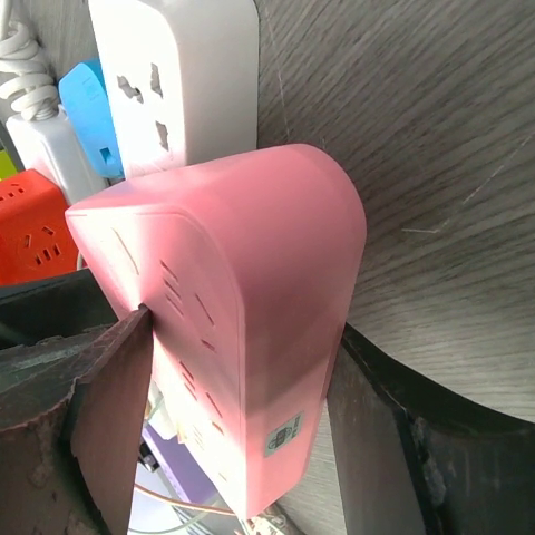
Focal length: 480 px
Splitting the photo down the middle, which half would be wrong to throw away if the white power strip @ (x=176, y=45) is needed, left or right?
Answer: left
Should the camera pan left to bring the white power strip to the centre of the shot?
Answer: yes
